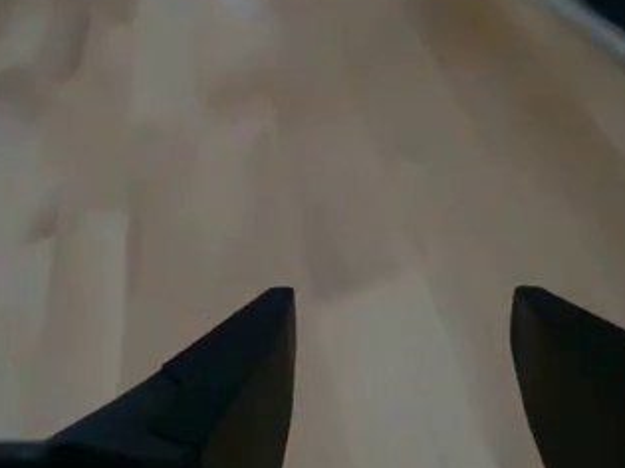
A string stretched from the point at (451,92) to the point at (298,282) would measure 118 mm.
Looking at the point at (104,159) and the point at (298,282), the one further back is the point at (104,159).
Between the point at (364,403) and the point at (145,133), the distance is 221 mm.
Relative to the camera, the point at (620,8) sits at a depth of 233 mm.
